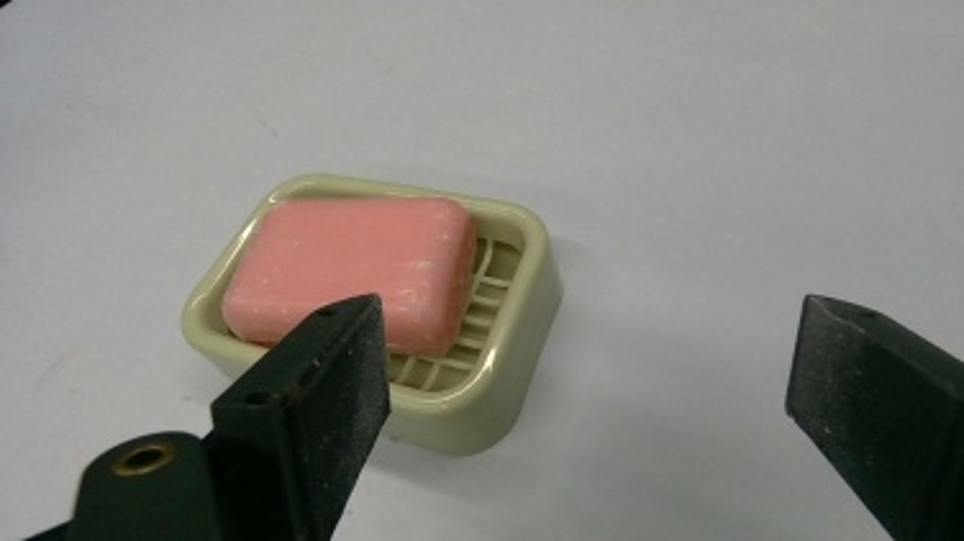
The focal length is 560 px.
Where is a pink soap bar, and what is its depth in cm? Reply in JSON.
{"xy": [334, 249], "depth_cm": 18.3}
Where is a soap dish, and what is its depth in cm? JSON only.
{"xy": [457, 391], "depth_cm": 16.6}
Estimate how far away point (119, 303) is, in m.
0.248
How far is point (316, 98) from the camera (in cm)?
31.0
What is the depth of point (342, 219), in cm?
19.1
